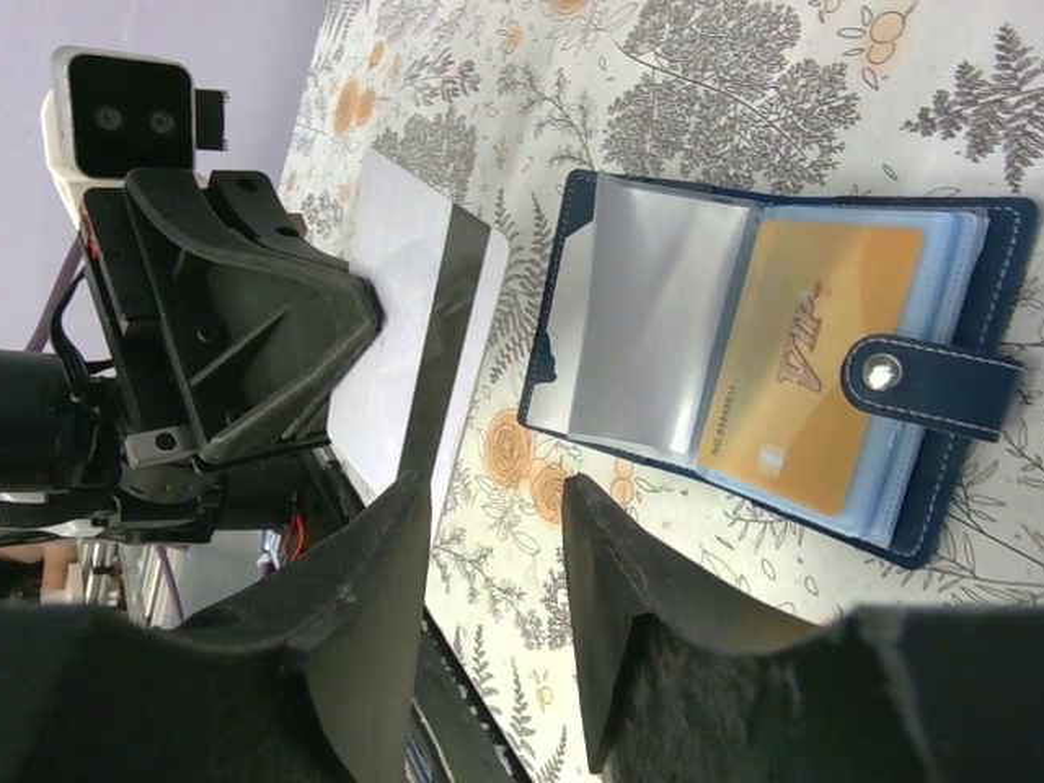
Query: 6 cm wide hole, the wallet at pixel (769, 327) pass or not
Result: no
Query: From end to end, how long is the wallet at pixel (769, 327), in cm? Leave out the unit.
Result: 15.0
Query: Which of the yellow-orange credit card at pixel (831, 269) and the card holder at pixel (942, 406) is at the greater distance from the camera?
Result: yellow-orange credit card
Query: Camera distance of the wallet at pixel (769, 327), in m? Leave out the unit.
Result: 0.229
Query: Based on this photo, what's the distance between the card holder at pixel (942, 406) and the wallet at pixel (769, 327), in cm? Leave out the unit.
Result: 6.4
